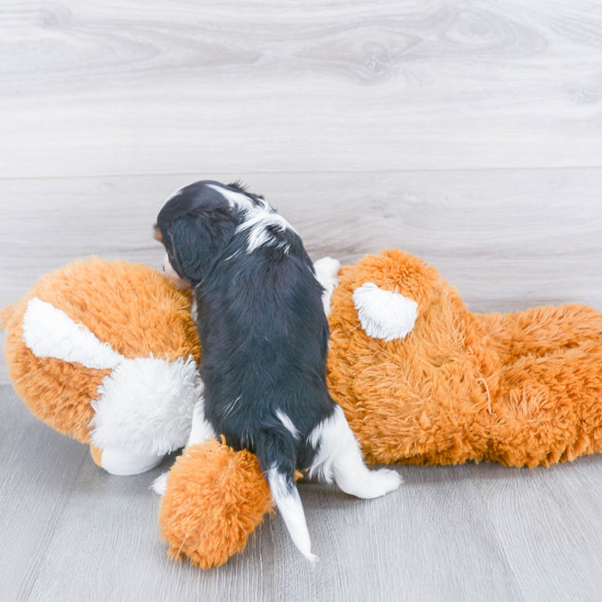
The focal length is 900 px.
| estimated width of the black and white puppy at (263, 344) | 10.9 centimetres |
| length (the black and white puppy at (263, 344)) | 32.0 centimetres |
